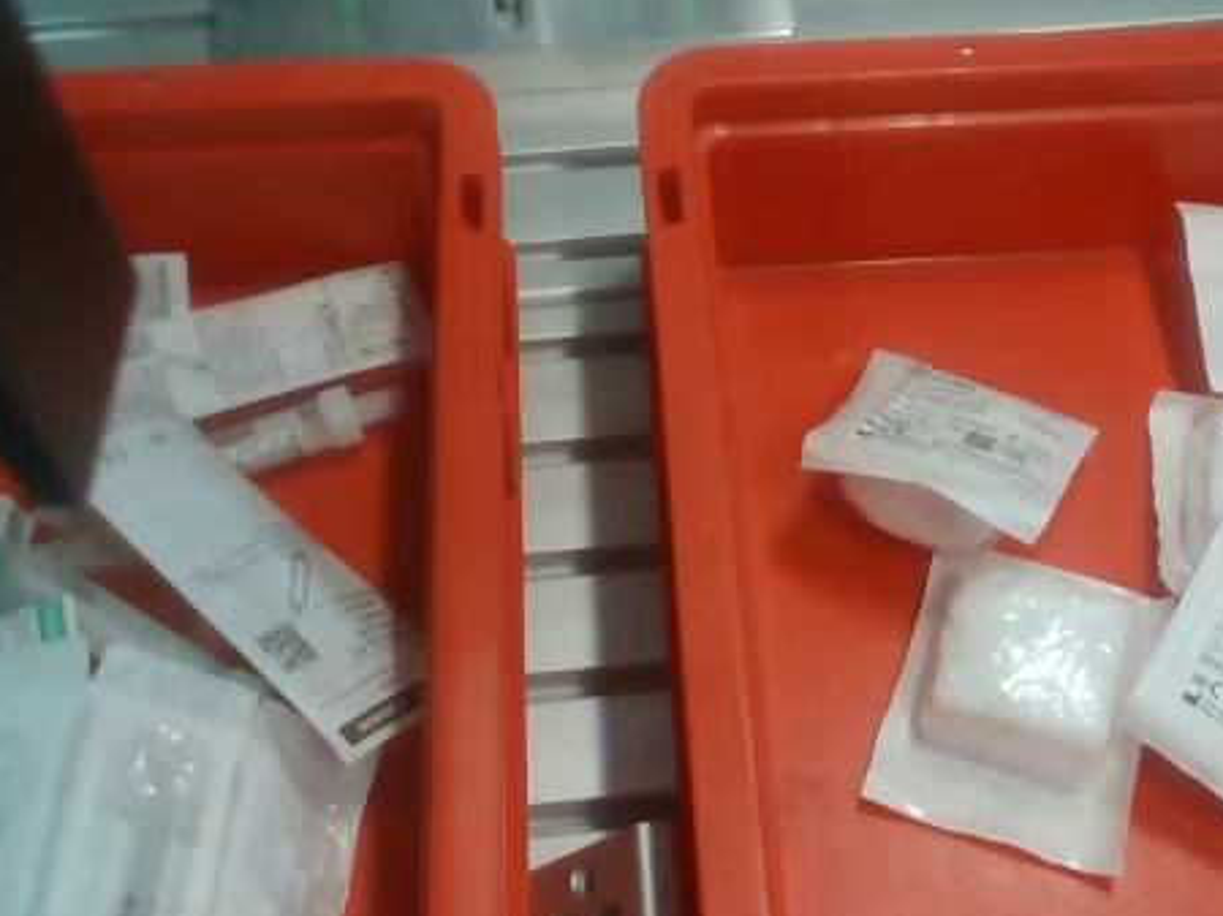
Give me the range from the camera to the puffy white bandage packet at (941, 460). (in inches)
18.0
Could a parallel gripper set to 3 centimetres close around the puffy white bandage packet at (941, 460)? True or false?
False.
